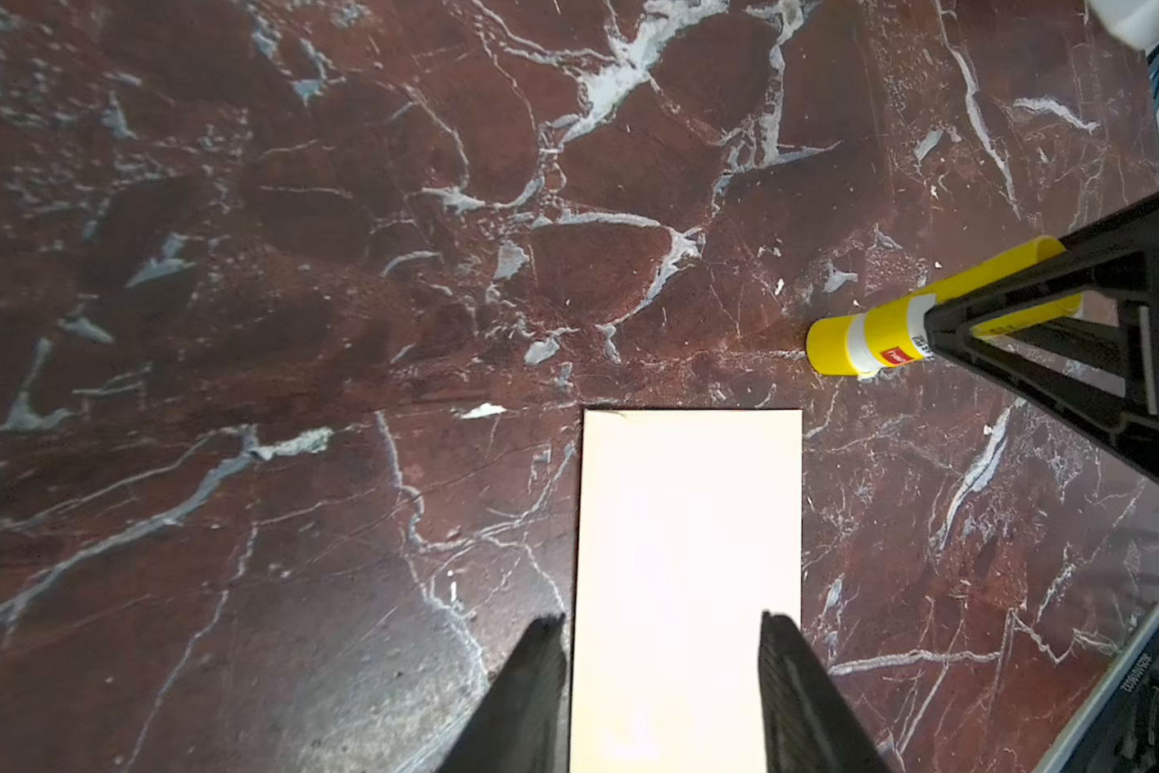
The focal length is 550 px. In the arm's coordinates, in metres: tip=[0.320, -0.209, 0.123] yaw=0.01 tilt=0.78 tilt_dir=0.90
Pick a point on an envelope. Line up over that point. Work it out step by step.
Envelope: pixel (691, 501)
Where the gripper would land: (491, 520)
Error right in the picture ~ 0.080 m
Error up in the picture ~ -0.002 m
Picture right, in the arm's axes = (cos(yaw), sin(yaw)) = (cos(0.01), sin(0.01)) = (1.000, 0.010)
Picture up, in the arm's axes = (-sin(yaw), cos(yaw)) = (-0.010, 1.000)
Move = error right * picture right + error up * picture up = 0.080 * (1.000, 0.010) + (-0.002) * (-0.010, 1.000) = (0.080, -0.001) m
Target = tip + move = (0.320, -0.209) + (0.080, -0.001) = (0.400, -0.210) m
Distance to move = sqrt(0.080**2 + (-0.001)**2) = 0.080 m
Already lined up (within 0.02 m)? 0.080 >= 0.02, so no
